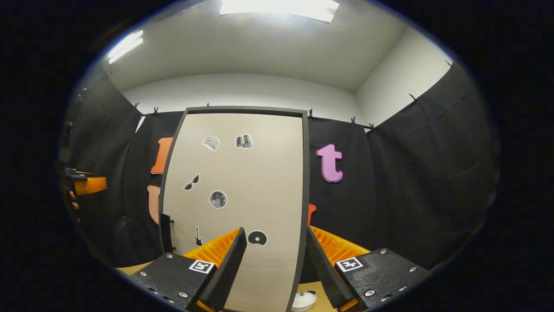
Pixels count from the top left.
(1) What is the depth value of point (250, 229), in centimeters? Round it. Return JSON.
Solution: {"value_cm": 30}
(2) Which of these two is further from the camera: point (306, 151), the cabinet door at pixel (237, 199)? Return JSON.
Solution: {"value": "point (306, 151)"}
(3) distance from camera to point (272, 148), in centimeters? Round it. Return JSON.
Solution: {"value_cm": 38}
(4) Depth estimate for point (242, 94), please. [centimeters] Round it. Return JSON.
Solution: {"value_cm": 142}
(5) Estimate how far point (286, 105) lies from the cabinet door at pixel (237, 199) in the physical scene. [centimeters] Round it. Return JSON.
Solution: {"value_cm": 135}
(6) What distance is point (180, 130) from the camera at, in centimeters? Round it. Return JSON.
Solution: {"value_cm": 37}
